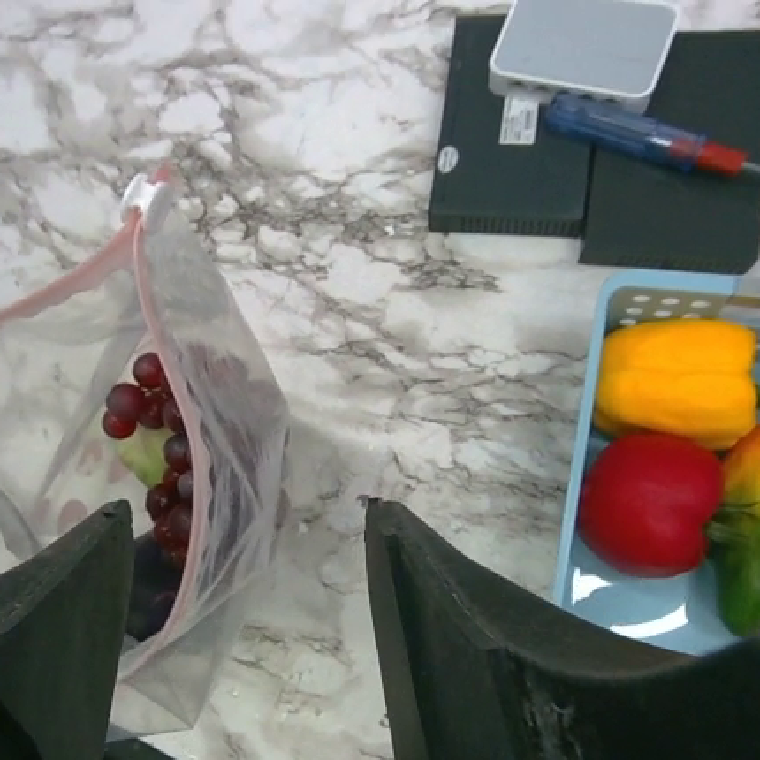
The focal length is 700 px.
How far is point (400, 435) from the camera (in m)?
0.470
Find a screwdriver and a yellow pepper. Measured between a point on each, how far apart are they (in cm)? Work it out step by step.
Screwdriver: at (644, 135), depth ~ 42.9 cm
Yellow pepper: at (679, 375), depth ~ 37.0 cm
Gap across the image ~ 15.6 cm
Depth gap = 42.9 - 37.0 = 5.9 cm
Straight-line distance = sqrt(gap across the image**2 + depth gap**2) = sqrt(15.6**2 + 5.9**2) = 16.7 cm
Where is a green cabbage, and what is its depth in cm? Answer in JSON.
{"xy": [142, 456], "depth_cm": 41.9}
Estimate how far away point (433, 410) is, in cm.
46.8
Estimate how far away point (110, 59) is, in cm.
60.4
